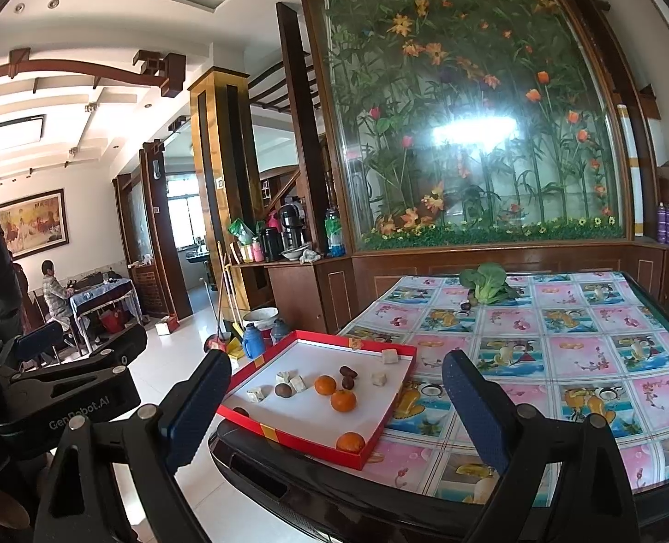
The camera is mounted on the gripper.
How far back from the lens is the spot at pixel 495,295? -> approximately 63.9cm
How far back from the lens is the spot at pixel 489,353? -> approximately 44.0cm
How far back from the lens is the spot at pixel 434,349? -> approximately 50.6cm
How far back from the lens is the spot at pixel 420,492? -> approximately 21.5cm
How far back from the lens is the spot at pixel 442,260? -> approximately 151.9cm
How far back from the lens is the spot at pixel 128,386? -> approximately 9.6cm
